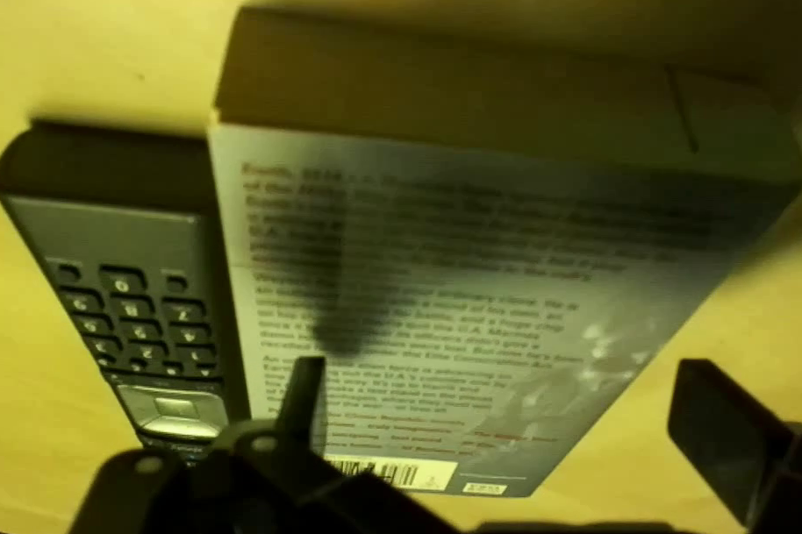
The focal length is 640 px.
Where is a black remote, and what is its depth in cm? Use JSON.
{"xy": [106, 191], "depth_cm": 13.8}
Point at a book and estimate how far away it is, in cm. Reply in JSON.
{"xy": [496, 202], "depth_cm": 11.6}
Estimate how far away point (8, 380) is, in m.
0.27
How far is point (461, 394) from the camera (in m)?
0.18
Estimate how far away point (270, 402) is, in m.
0.18
